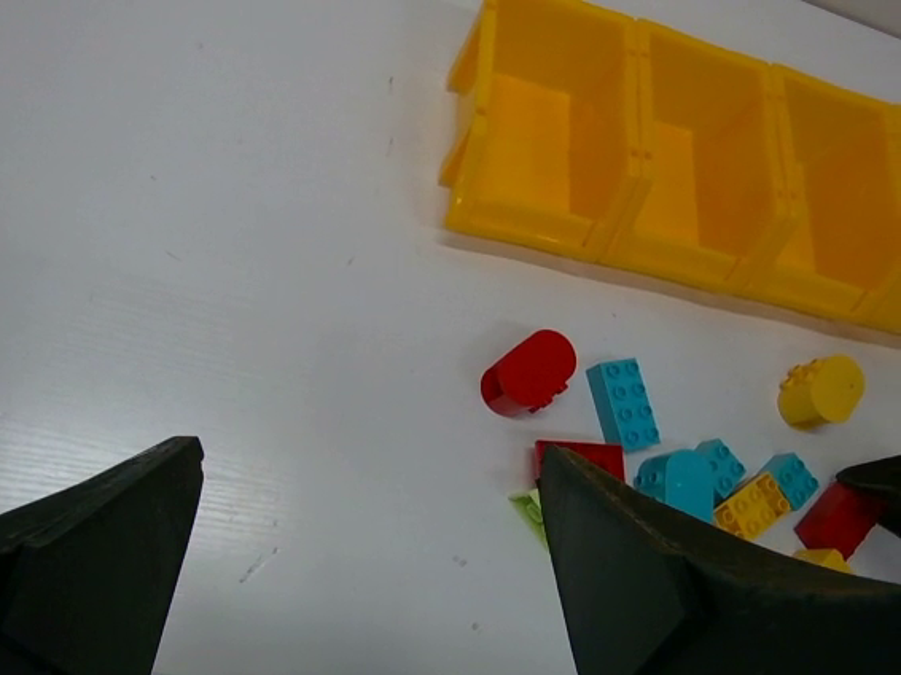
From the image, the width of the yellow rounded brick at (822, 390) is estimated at 2.5 in.
